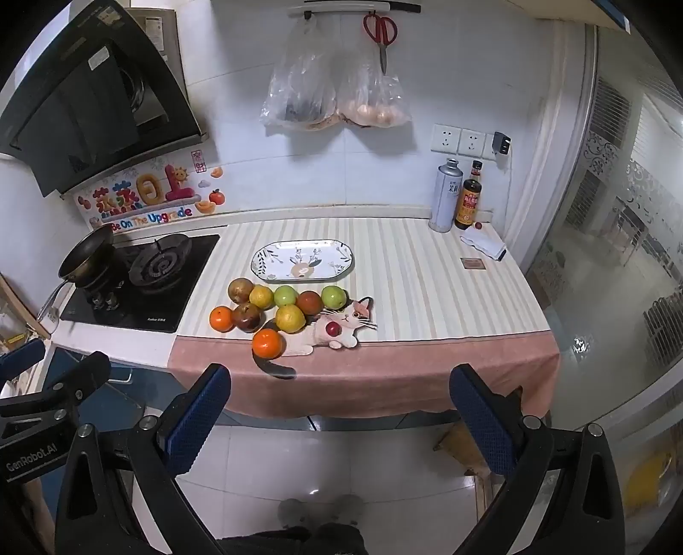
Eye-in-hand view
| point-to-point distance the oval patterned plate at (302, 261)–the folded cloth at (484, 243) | 574 millimetres |
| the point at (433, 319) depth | 588 millimetres |
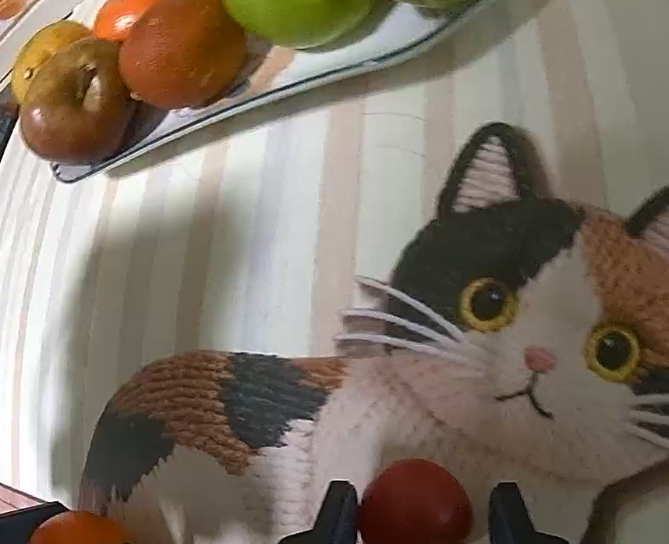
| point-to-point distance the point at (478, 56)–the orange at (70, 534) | 233 millimetres |
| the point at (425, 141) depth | 162 millimetres |
